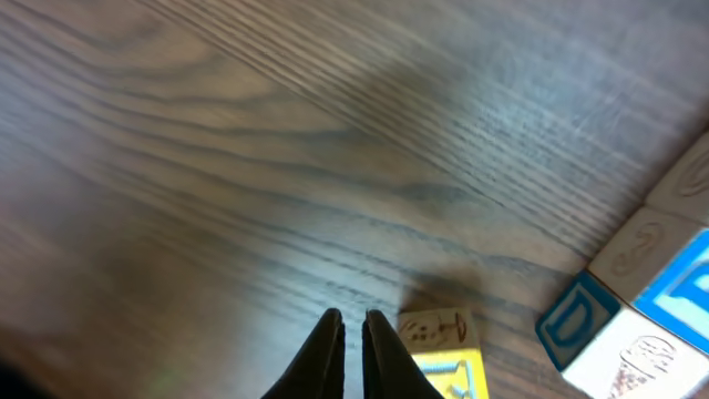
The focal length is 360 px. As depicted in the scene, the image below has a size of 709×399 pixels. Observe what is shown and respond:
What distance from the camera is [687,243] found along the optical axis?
0.323 ft

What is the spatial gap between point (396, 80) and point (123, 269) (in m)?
0.153

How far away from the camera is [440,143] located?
0.134 meters

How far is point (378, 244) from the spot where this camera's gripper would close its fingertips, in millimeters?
54

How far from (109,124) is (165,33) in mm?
49

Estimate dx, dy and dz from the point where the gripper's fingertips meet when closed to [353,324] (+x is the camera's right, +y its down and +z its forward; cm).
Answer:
(0.1, 1.9, 5.9)

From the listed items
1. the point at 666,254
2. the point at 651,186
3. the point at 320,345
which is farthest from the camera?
the point at 651,186

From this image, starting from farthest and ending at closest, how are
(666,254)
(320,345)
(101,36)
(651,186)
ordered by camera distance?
1. (101,36)
2. (651,186)
3. (666,254)
4. (320,345)

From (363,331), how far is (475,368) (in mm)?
49

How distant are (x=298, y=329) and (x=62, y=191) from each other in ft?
0.428

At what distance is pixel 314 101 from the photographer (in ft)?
0.458

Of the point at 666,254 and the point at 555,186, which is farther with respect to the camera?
the point at 555,186

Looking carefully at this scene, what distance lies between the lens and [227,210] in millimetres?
155

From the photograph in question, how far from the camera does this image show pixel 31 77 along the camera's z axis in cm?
16.1

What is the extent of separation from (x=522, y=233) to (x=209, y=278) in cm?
13.4

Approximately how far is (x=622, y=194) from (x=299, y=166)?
11.9 centimetres

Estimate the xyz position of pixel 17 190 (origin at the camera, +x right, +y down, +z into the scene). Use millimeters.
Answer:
(-164, -4, 174)

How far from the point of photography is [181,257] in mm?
164

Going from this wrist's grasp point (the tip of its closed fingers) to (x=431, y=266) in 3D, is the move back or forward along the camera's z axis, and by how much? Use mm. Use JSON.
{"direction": "forward", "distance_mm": 48}

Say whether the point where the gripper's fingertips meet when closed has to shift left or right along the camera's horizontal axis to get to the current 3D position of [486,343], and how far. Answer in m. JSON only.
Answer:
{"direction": "right", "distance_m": 0.055}

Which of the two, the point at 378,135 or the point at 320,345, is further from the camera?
the point at 378,135

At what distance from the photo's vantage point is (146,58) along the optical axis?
0.490ft

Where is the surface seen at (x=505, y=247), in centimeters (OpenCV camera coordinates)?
(5.9, 1.9, 13.6)

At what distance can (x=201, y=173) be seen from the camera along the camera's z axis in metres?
0.154

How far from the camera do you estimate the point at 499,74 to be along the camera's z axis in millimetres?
126

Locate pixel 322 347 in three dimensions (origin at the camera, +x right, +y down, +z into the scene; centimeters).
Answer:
(-0.6, 3.0, 7.1)
